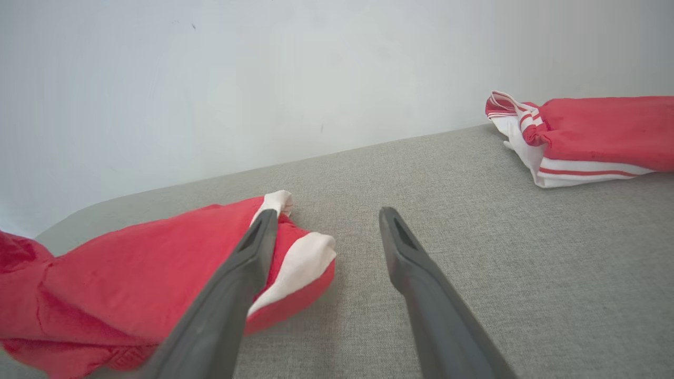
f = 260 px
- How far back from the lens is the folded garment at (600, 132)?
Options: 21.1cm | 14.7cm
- 21.1cm
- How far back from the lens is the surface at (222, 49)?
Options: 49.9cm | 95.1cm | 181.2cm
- 49.9cm
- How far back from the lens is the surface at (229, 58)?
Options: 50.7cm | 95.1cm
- 50.7cm
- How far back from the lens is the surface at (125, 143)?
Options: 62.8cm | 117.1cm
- 62.8cm
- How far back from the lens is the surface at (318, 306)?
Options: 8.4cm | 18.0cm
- 18.0cm
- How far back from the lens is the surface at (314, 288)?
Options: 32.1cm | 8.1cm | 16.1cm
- 16.1cm
